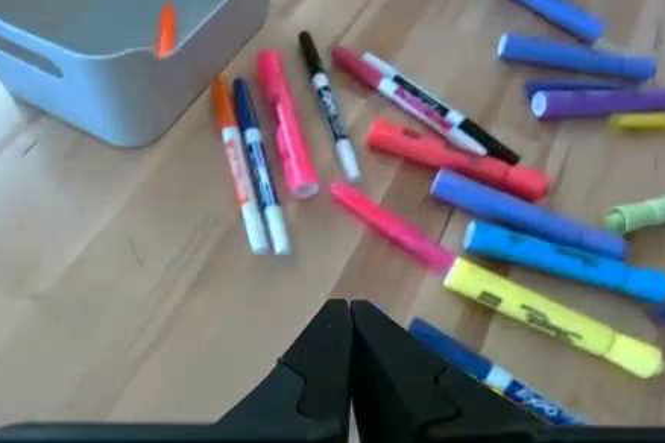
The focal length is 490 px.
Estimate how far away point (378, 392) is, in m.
0.078
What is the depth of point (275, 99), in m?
0.331
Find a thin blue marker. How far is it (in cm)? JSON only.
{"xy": [271, 207], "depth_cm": 29.3}
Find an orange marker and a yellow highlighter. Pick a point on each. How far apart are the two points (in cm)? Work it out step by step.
Orange marker: pixel (166, 17), depth ~ 36.5 cm
Yellow highlighter: pixel (480, 284), depth ~ 27.3 cm
Difference in the image plane ~ 27.8 cm
Depth difference = 36.5 - 27.3 = 9.2 cm
Total distance = sqrt(difference in the image plane**2 + depth difference**2) = sqrt(27.8**2 + 9.2**2) = 29.3 cm
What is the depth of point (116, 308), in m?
0.264
